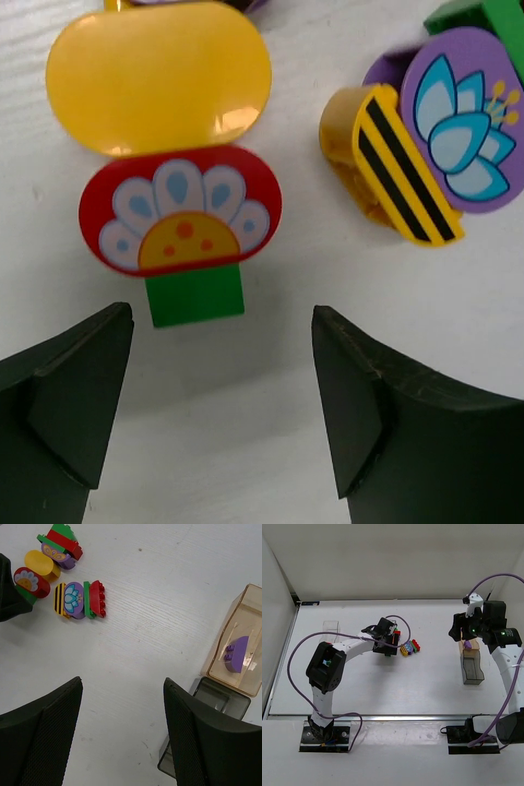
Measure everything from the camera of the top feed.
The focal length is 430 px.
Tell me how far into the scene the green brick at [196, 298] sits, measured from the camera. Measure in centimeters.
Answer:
About 14.4 centimeters.
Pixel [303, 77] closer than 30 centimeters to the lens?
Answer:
yes
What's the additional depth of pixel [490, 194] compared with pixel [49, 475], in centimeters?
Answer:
About 7.0 centimeters.
